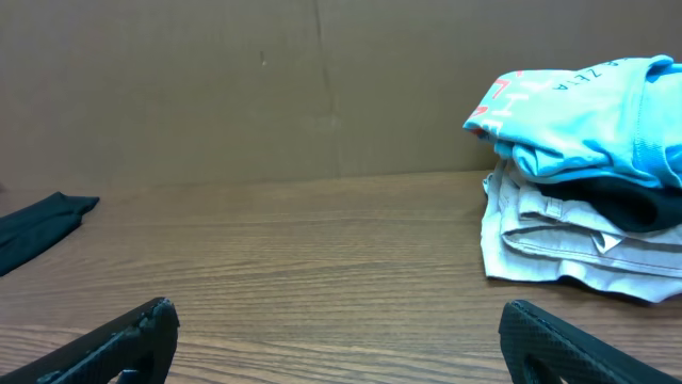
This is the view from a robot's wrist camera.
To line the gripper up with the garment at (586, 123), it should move 21.6 centimetres to the right and 0.0 centimetres up.
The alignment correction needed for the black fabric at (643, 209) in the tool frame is 23.9 centimetres to the right and 5.4 centimetres down.
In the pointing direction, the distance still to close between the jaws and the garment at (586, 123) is 22.7 centimetres.
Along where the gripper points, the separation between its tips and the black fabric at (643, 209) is 16.9 centimetres.
